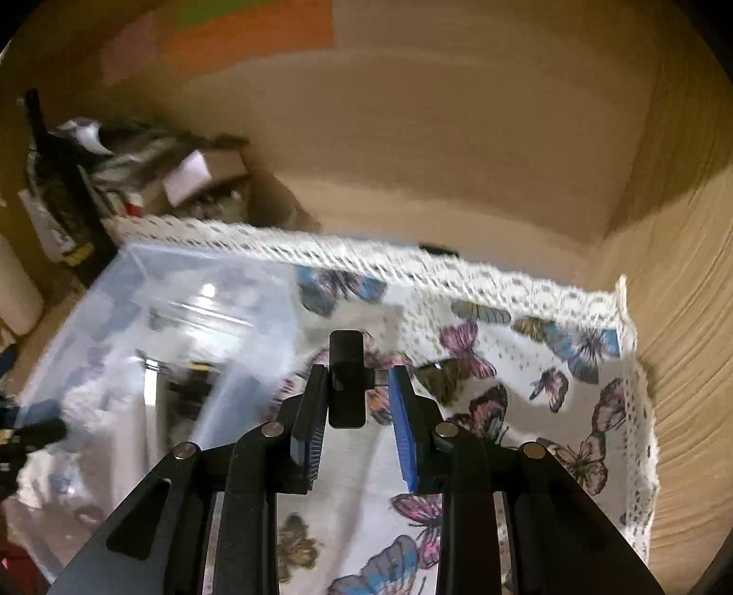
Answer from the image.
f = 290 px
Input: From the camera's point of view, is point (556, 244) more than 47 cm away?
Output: No
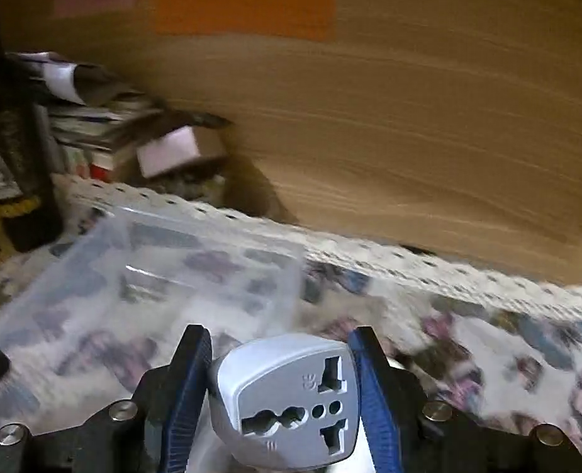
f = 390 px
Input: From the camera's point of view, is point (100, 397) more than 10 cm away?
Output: Yes
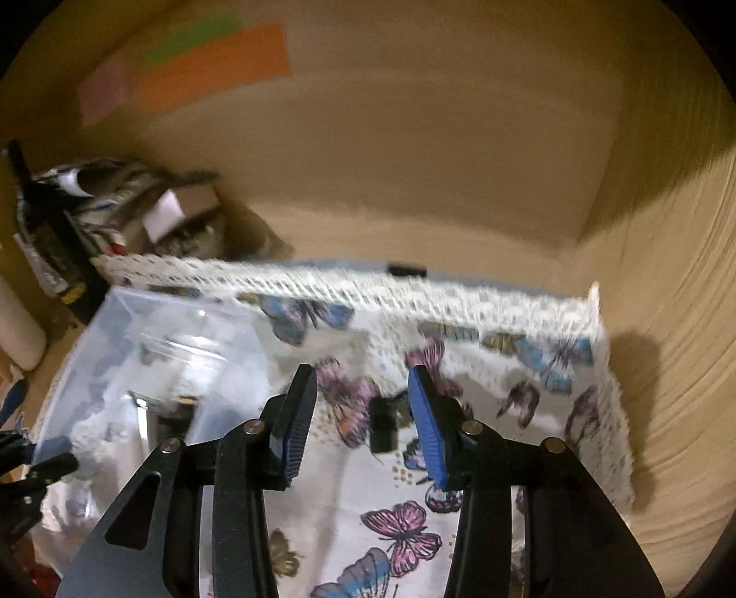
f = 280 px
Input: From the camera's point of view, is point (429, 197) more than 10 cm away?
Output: Yes
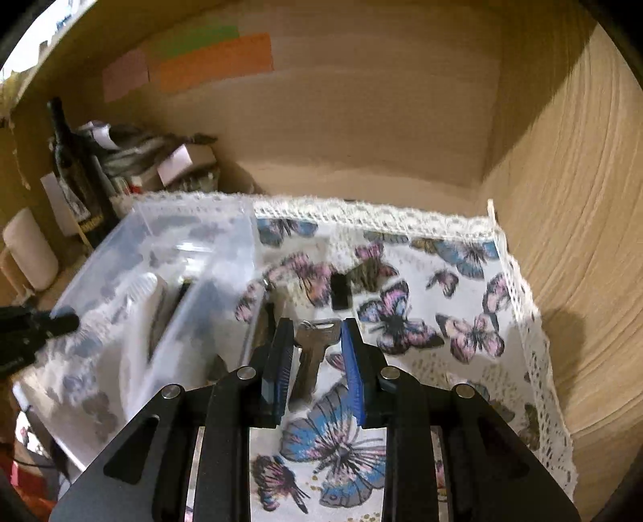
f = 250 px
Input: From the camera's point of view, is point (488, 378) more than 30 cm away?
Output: No
